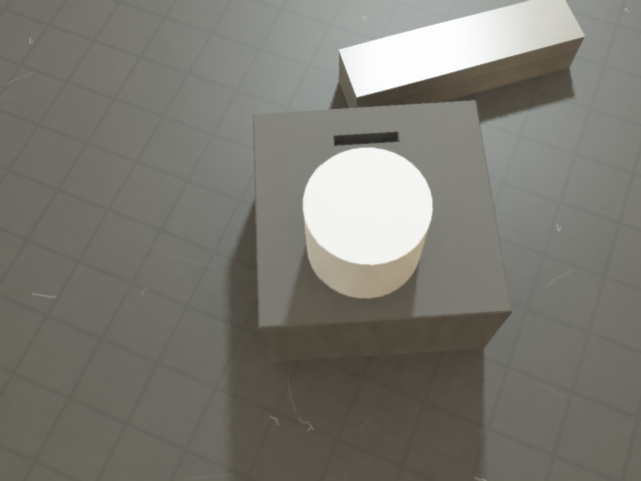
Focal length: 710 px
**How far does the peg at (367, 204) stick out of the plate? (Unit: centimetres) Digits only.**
3.1

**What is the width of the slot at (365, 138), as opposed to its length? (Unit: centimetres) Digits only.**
0.4

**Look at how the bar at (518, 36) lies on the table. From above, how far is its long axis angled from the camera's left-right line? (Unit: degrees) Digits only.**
17

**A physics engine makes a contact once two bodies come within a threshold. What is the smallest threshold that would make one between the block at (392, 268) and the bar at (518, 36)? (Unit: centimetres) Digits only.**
2.2

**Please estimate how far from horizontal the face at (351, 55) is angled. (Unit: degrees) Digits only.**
0

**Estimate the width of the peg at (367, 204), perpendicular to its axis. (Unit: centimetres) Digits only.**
3.8

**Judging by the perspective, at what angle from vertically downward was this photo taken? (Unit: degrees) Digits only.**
23

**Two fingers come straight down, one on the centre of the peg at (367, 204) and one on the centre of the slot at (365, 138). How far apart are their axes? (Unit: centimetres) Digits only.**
4.1

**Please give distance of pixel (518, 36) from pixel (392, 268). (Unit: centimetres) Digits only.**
14.7

